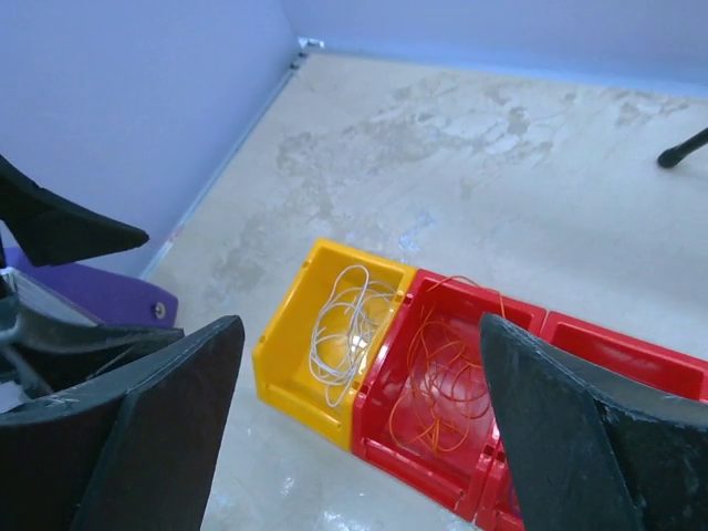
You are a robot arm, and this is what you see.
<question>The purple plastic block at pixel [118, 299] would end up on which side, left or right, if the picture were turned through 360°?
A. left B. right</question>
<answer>A</answer>
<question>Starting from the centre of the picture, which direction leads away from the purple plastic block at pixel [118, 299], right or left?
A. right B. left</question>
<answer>A</answer>
